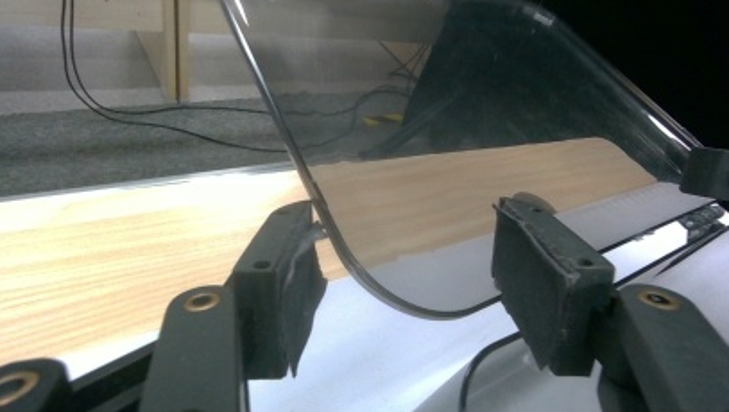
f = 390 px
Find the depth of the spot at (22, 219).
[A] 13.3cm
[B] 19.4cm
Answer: [B]
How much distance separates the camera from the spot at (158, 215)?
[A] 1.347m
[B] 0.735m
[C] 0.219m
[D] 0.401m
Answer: [C]
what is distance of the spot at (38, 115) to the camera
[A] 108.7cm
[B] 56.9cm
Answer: [A]
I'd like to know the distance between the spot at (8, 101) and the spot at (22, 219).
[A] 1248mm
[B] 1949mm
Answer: [A]
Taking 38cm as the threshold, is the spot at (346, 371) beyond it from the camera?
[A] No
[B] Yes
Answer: [A]
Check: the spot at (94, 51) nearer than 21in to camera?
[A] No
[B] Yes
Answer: [A]
